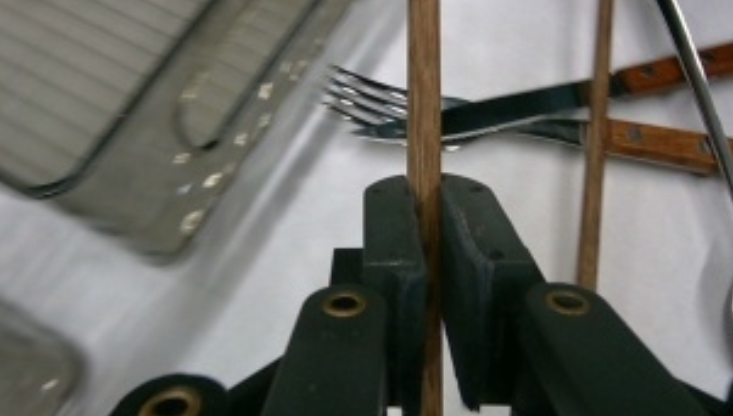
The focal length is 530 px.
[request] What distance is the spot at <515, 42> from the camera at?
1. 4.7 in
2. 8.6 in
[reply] 2.
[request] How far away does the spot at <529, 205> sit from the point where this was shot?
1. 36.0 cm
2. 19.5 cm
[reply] 2.
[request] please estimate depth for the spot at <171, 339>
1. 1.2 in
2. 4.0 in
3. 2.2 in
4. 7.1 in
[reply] 4.
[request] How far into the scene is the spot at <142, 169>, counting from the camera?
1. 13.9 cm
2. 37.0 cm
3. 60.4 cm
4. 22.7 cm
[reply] 1.
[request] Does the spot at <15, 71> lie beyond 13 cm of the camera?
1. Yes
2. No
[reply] 1.
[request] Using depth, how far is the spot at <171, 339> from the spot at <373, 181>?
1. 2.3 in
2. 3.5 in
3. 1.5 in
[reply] 2.
